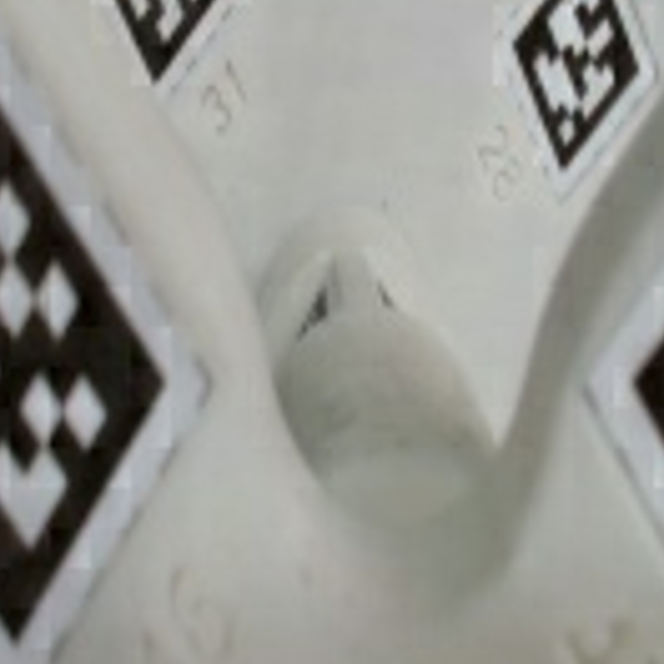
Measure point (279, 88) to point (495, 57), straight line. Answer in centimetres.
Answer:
It's about 4.6 cm.
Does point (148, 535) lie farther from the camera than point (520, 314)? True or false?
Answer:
false
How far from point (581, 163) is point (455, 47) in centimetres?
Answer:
Around 3.2 cm, point to point.
